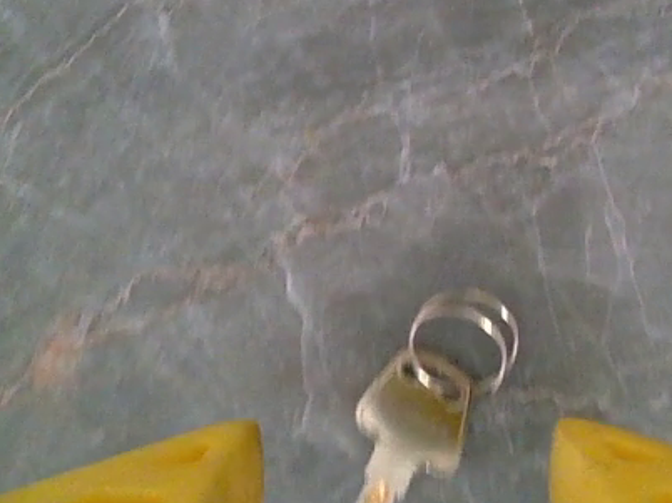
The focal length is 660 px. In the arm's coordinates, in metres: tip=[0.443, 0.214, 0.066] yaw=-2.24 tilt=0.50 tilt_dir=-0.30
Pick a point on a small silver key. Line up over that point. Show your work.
Small silver key: pixel (402, 420)
Where the gripper would land: (446, 375)
Error right in the image ≈ -0.009 m
Error up in the image ≈ -0.010 m
Image right, in the arm's axes = (cos(yaw), sin(yaw)) = (cos(-2.24), sin(-2.24)) = (-0.620, -0.784)
Image up, in the arm's axes = (-sin(yaw), cos(yaw)) = (0.784, -0.620)
Move = error right × image right + error up × image up = -0.009 × (-0.620, -0.784) + (-0.010) × (0.784, -0.620) = (-0.002, 0.013) m
New position = tip + move = (0.443, 0.214) + (-0.002, 0.013) = (0.441, 0.227) m
Distance to move = √((-0.002)² + 0.013²) = 0.013 m
Lined up before moving (within 0.02 m)? 0.013 < 0.02, so yes
